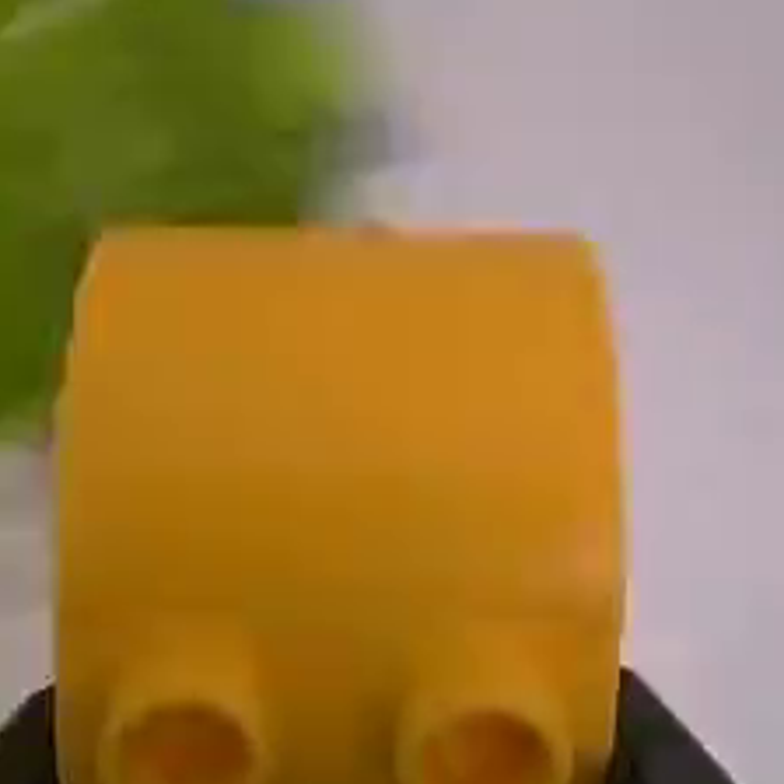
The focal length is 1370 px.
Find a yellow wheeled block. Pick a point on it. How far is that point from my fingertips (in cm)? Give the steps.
Where the fingertips would meet: pixel (334, 750), depth ~ 9.5 cm
Yellow wheeled block: pixel (341, 530), depth ~ 7.7 cm
Forward = object depth - fingertip depth = 7.7 - 9.5 = -1.8 cm
Right of the fingertips ~ 0.0 cm
Down from the fingertips ~ -1.9 cm
Total distance = sqrt(forward**2 + right**2 + down**2) = sqrt((-1.8)**2 + 0.0**2 + (-1.9)**2) = 2.6 cm
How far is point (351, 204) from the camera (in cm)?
22.9
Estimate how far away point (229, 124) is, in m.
0.189
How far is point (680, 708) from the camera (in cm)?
23.1
